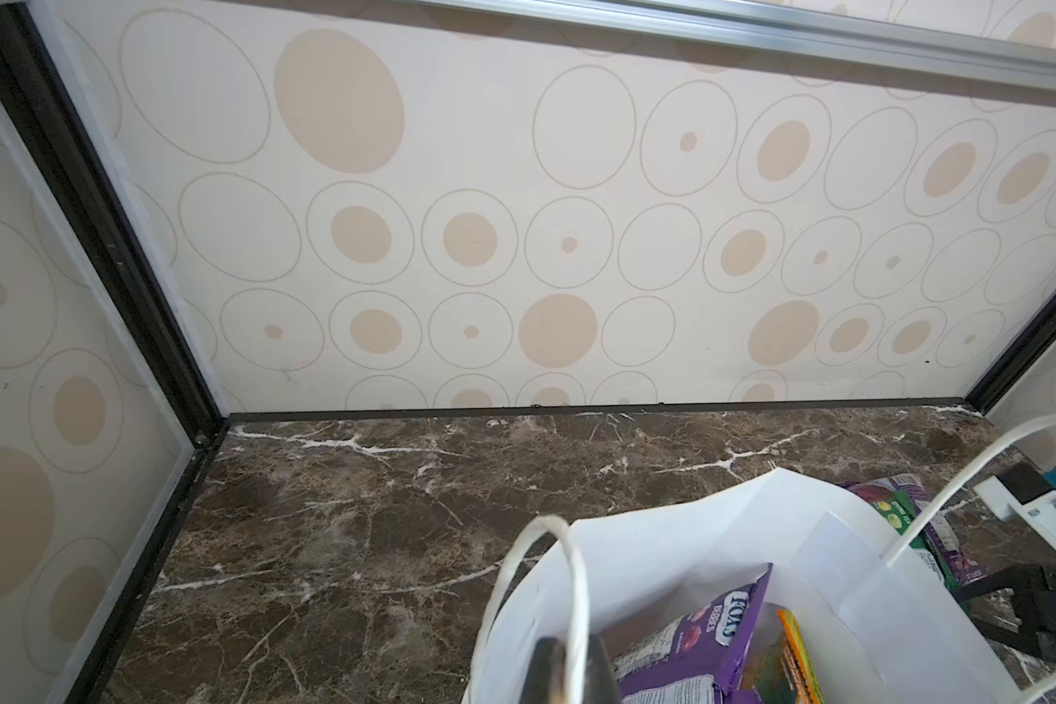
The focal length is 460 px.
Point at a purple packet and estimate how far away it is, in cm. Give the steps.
Position in the image: (704, 641)
Edges: (687, 615), (732, 691)
Size in the image = √((732 − 687)² + (691 − 615)²) = 88 px
Physical size ≈ 5.0 cm
Depth = focal length × physical size / size in the image = 460 × 5.0 / 88 = 26.1 cm
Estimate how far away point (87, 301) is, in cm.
42.5
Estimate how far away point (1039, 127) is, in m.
0.530
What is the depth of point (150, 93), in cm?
38.1
